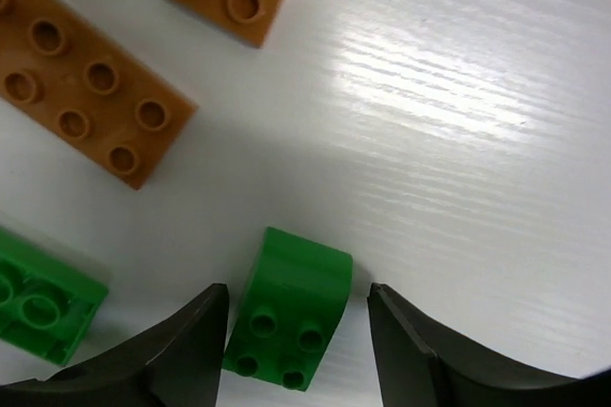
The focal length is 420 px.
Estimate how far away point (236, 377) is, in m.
0.164
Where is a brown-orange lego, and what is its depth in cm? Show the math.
Position in the image: (22, 43)
Opposite edges: (31, 115), (93, 28)
Size in pixels = √((93 − 31)² + (115 − 28)²) = 107 px
True size ≈ 3.1 cm
Depth = focal length × true size ÷ size in pixels = 420 × 3.1 ÷ 107 = 12.2 cm
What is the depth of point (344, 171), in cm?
13.7
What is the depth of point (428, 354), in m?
0.084
